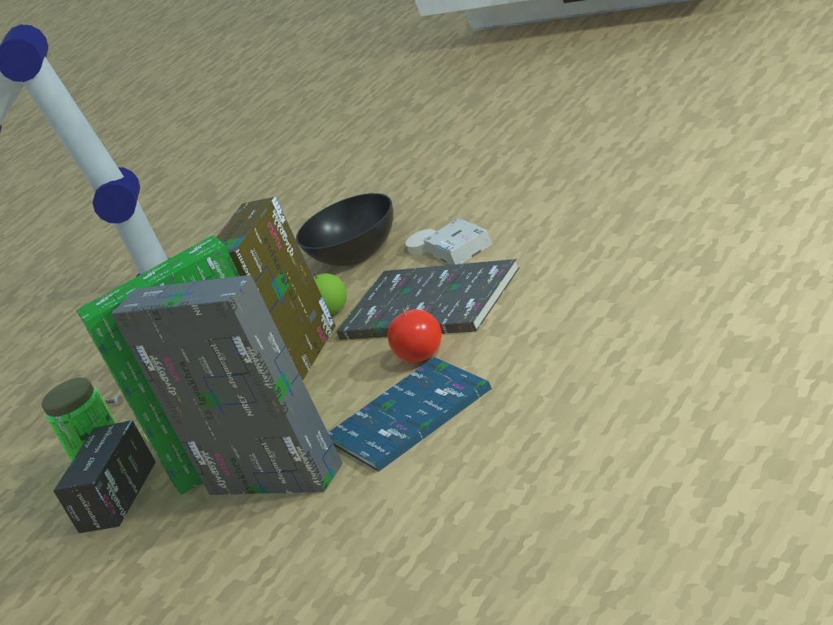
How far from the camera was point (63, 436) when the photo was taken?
2.14m

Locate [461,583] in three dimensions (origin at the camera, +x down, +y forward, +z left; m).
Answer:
(0.291, 1.653, -0.048)

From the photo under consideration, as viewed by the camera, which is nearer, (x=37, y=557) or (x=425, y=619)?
(x=425, y=619)

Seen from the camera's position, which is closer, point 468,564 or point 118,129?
point 468,564

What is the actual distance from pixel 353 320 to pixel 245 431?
0.38 metres

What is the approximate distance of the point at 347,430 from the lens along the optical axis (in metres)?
1.99

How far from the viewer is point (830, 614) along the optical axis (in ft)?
4.65

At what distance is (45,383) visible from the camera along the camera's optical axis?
8.140 feet

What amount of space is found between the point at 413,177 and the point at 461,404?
30.69 inches

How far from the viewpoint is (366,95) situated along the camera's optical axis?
3.08m

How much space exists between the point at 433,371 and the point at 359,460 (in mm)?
172

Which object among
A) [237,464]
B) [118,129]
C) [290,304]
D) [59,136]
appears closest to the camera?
[237,464]

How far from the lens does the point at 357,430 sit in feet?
6.49

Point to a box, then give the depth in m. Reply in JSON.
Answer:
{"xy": [105, 477], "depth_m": 2.008}

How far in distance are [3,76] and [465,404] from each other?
0.99 m

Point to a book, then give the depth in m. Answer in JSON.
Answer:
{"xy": [433, 294], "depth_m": 2.213}

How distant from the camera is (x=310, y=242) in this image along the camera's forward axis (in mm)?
2476

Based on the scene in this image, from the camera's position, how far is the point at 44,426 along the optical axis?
235.2 cm

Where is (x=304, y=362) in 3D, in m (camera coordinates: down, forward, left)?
(0.071, 2.180, 0.158)
